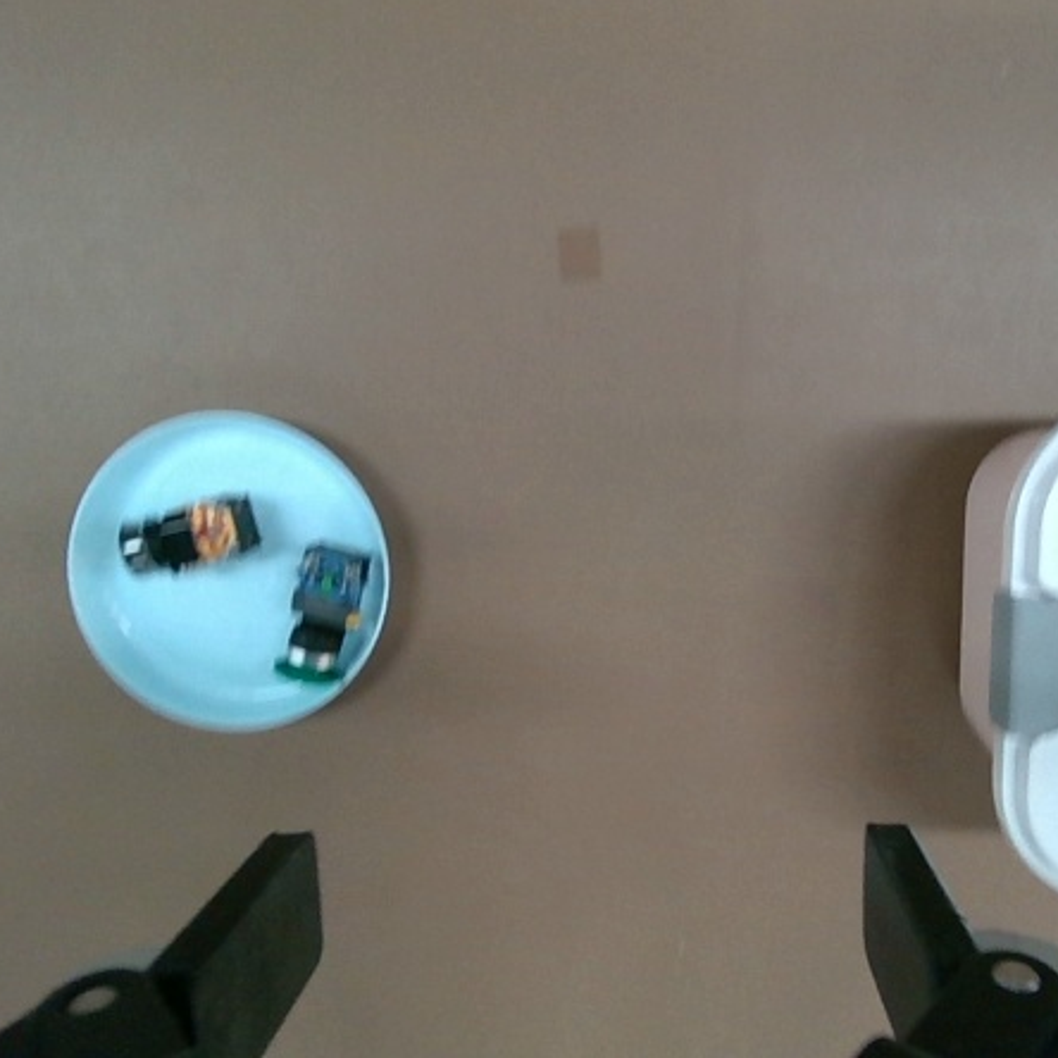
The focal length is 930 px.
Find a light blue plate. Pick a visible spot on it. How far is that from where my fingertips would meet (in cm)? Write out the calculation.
Where the fingertips would meet: at (597, 846), depth ≈ 16.4 cm
Light blue plate: at (189, 642), depth ≈ 55.6 cm
Ahead = object depth - fingertip depth = 55.6 - 16.4 = 39.2 cm
Right of the fingertips ≈ -27.2 cm
Down from the fingertips ≈ 2.6 cm
Total distance = √(ahead² + right² + down²) = √(39.2² + (-27.2)² + 2.6²) = 47.8 cm
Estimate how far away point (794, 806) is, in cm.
57.7
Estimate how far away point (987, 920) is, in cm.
58.7
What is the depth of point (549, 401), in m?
0.545
